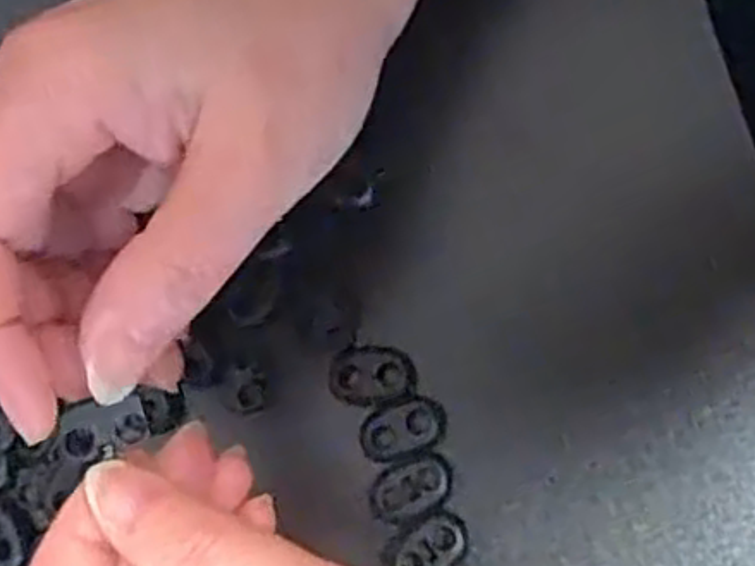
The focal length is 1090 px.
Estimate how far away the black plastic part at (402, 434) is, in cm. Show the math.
Edges: (359, 444), (446, 413)
True size ≈ 2.4 cm
Size in the image = √((446 − 359)² + (444 − 413)²) = 92 px
Distance = focal length × true size / size in the image = 1090 × 2.4 / 92 = 28.4 cm
